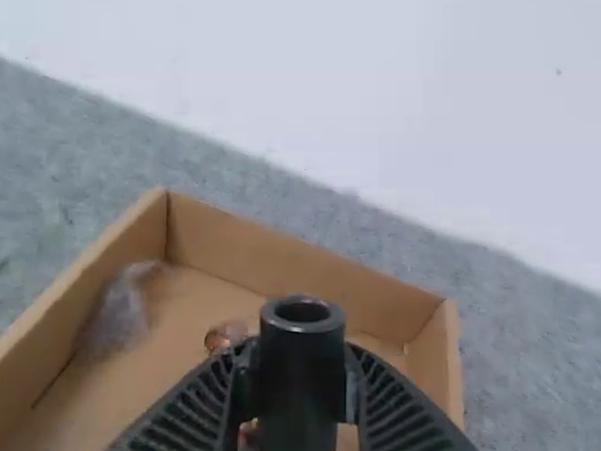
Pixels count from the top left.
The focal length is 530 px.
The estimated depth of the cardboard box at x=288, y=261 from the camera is 30.6cm.
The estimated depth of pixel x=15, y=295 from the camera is 27.0cm.
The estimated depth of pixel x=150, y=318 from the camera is 28.2cm.
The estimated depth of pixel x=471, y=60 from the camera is 38.5cm.
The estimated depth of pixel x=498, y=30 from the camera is 36.9cm.
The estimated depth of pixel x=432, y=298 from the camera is 30.5cm.
